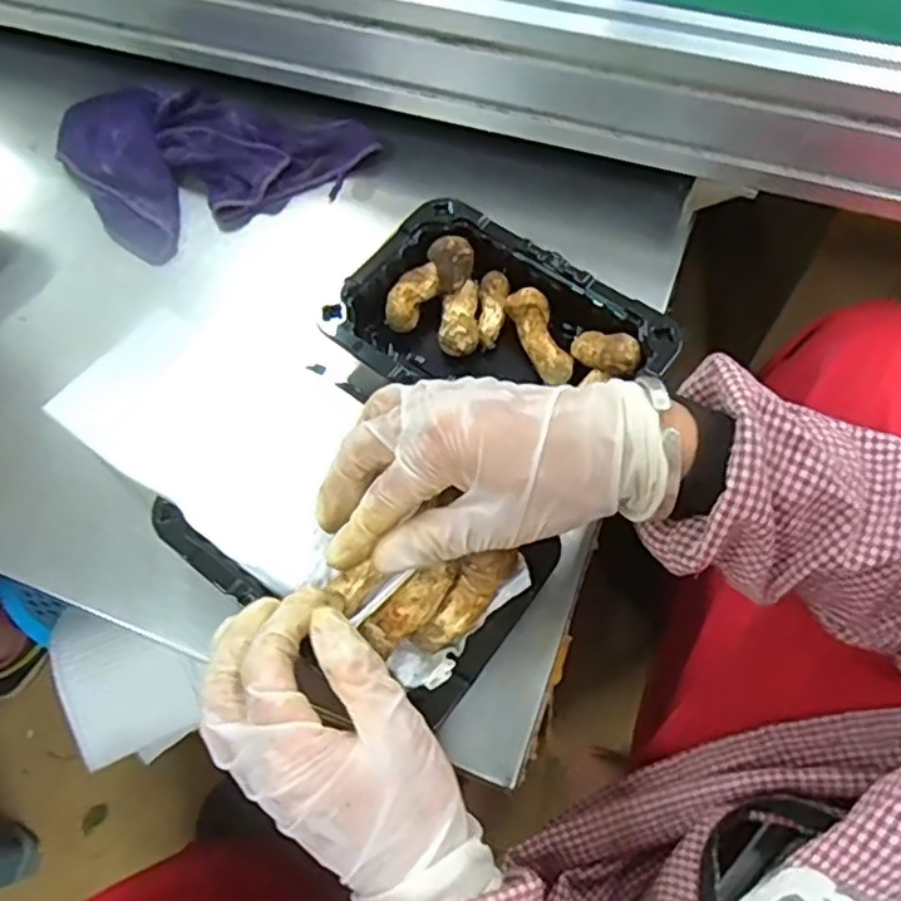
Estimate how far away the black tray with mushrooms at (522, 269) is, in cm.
43.0
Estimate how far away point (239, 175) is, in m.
0.516
